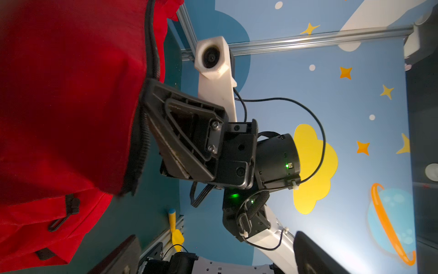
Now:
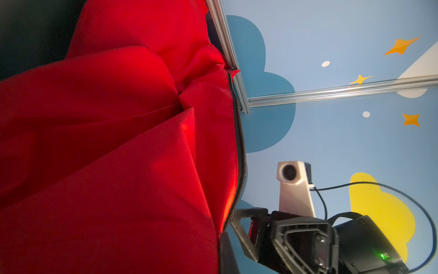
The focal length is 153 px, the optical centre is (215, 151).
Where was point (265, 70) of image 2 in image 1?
[218, 8]
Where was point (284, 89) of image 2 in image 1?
[239, 38]
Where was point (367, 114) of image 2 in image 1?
[313, 68]
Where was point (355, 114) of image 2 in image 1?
[301, 67]
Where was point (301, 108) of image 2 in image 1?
[255, 60]
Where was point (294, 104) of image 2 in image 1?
[249, 56]
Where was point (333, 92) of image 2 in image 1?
[285, 43]
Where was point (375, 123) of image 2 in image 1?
[317, 76]
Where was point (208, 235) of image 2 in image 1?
moved
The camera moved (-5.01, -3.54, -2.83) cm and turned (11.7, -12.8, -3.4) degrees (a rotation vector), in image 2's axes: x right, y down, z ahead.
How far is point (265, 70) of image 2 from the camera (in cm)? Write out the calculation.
In image 1: (218, 8)
Lens distortion: small, but non-square pixels can throw off triangulation
Depth ≈ 62.7 cm
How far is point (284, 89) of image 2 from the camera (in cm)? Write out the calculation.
In image 1: (239, 38)
Lens distortion: small, but non-square pixels can throw off triangulation
Depth ≈ 72.4 cm
